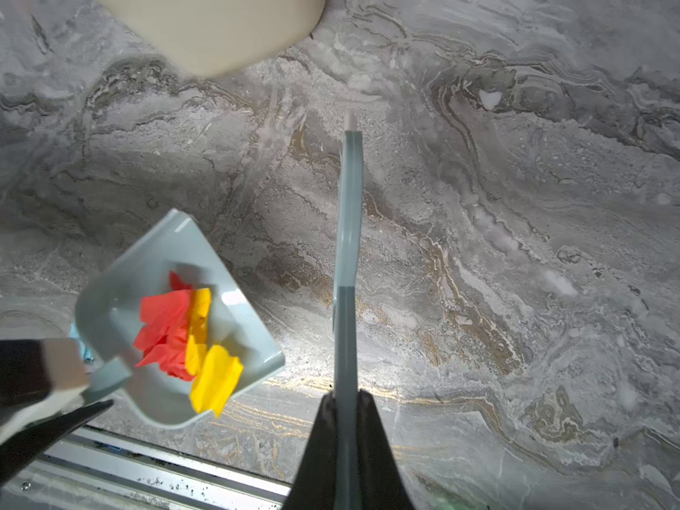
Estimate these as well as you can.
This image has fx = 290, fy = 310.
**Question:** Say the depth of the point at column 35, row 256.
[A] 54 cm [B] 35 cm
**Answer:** [B] 35 cm

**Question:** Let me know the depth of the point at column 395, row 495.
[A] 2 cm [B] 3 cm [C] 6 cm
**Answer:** [C] 6 cm

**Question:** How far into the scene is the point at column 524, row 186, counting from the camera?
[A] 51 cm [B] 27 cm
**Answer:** [B] 27 cm

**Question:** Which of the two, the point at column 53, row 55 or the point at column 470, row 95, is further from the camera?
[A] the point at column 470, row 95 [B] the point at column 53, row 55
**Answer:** [B] the point at column 53, row 55

